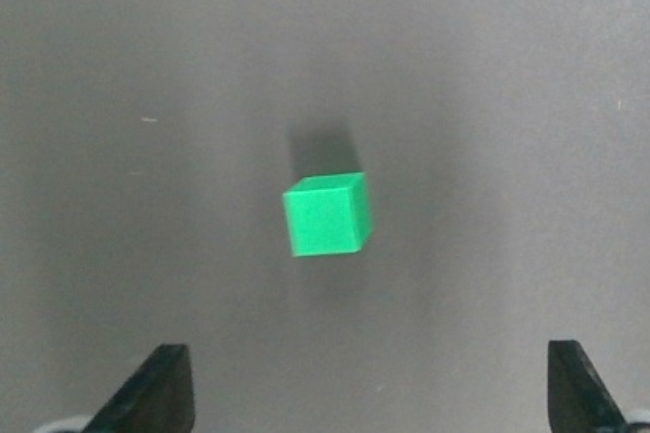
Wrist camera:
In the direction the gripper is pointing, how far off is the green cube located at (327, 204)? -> 14.9 centimetres
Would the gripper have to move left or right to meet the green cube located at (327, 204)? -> Left
